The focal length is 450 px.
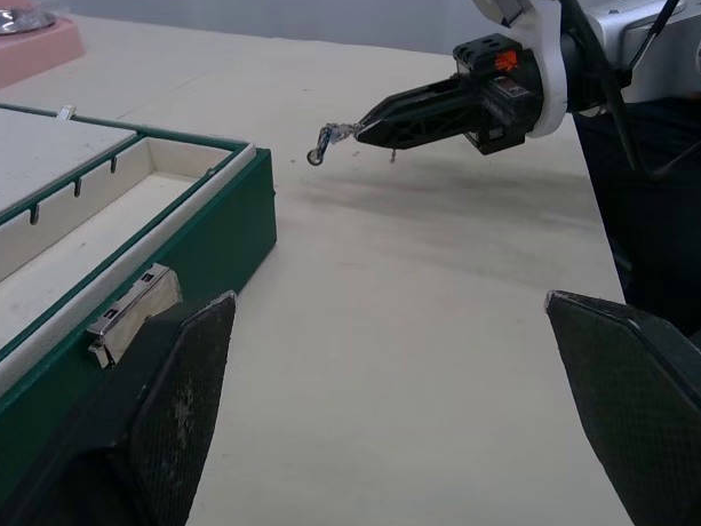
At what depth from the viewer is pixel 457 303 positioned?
21.9 centimetres

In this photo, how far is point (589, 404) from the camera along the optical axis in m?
0.09

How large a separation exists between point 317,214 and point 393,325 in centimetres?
10.1

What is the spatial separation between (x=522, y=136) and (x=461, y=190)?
5.3 cm

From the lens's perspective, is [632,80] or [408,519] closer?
[408,519]

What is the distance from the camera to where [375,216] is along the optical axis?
27.7 cm

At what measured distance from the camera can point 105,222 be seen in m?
0.21

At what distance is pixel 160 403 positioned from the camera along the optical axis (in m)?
0.06

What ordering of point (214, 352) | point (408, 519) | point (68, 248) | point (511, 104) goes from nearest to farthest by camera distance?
1. point (214, 352)
2. point (408, 519)
3. point (68, 248)
4. point (511, 104)

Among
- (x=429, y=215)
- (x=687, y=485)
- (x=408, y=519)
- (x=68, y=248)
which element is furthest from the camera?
(x=429, y=215)

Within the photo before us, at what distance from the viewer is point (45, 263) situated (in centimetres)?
19.1

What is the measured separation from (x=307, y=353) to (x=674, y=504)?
14.4 cm

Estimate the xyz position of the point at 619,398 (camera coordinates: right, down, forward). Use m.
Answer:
(0.045, 0.023, 0.075)

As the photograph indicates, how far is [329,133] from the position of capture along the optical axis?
0.931ft

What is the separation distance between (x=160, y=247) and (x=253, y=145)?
0.08 metres

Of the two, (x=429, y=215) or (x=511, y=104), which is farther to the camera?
(x=429, y=215)

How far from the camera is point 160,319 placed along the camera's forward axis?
0.08 metres

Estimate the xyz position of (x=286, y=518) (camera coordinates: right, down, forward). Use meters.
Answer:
(-0.019, 0.076, 0.133)

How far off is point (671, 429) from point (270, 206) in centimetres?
19.9

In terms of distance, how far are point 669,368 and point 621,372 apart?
0.035ft

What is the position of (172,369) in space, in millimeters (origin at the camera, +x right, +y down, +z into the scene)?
(-27, 16, 67)

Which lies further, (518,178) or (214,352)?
(518,178)

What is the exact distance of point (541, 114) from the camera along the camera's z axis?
24.4cm
